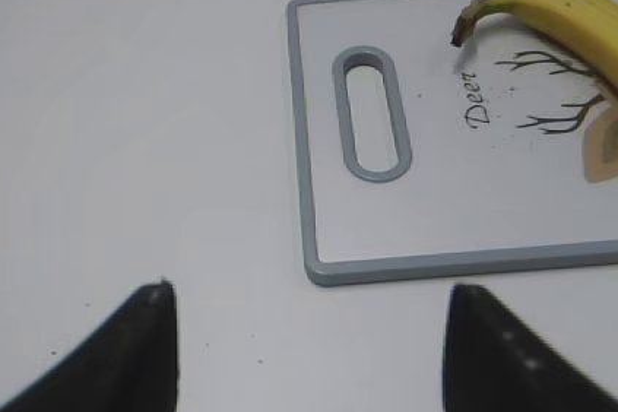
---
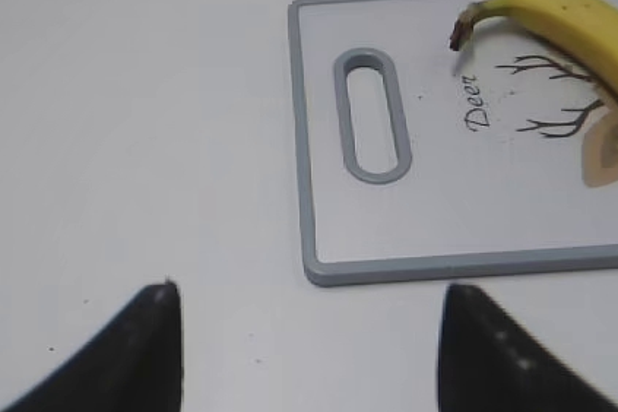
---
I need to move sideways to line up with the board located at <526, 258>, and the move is eleven centimetres right.
